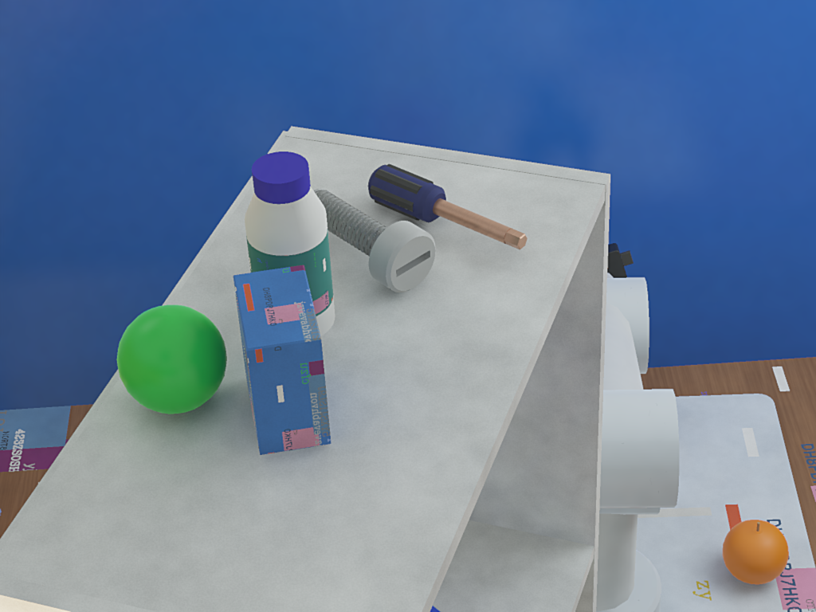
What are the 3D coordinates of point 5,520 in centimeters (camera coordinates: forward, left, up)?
(180.0, 40.1, -21.4)

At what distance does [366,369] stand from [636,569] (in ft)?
2.492

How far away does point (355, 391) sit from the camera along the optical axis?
3.141ft

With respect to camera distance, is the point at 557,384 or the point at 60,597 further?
the point at 557,384

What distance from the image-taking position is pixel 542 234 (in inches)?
41.71

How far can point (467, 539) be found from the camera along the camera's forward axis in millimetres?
1302

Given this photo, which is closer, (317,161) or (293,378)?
(293,378)

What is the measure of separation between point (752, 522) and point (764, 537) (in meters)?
0.022

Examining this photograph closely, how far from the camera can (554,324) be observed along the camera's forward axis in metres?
1.177

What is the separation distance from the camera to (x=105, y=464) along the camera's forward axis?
92.2 cm

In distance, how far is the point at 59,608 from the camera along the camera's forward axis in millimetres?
845

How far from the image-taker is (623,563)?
1599 millimetres

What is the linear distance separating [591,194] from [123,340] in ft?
1.033

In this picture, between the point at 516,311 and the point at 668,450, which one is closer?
the point at 516,311

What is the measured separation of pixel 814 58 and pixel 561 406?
795mm

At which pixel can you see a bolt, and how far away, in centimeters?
[385,247], 100.1 centimeters

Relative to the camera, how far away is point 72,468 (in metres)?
0.921

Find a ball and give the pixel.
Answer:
[171, 358]

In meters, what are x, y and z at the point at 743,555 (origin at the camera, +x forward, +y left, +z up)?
(1.658, -0.308, -0.229)
